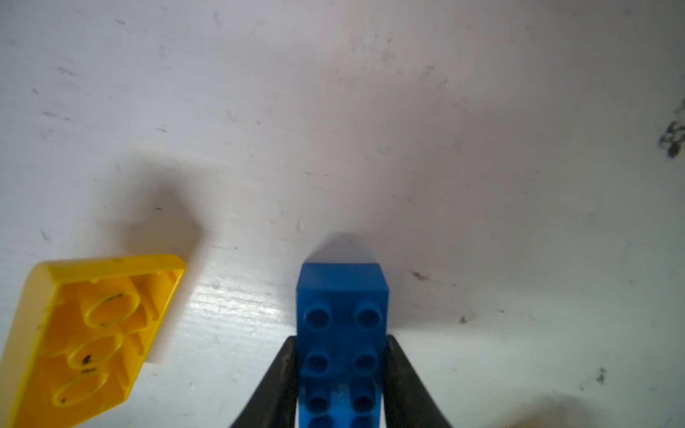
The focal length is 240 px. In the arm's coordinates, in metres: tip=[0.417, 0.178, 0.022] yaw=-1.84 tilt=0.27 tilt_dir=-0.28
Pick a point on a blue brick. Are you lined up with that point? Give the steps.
Blue brick: pixel (343, 293)
Spot straight below the gripper: (342, 348)
Error right in the picture ≈ 0.000 m
Error up in the picture ≈ 0.028 m
Picture right, in the arm's axes = (cos(yaw), sin(yaw)) = (cos(-1.84), sin(-1.84)) = (-0.266, -0.964)
Picture up, in the arm's axes = (-sin(yaw), cos(yaw)) = (0.964, -0.266)
Move = error right × picture right + error up × picture up = 0.000 × (-0.266, -0.964) + 0.028 × (0.964, -0.266) = (0.027, -0.007) m
New position = tip + move = (0.417, 0.178) + (0.027, -0.007) = (0.444, 0.171) m
Length of the move = √(0.027² + (-0.007)²) = 0.028 m
Lined up (within 0.02 m)? 0.028 ≥ 0.02, so no
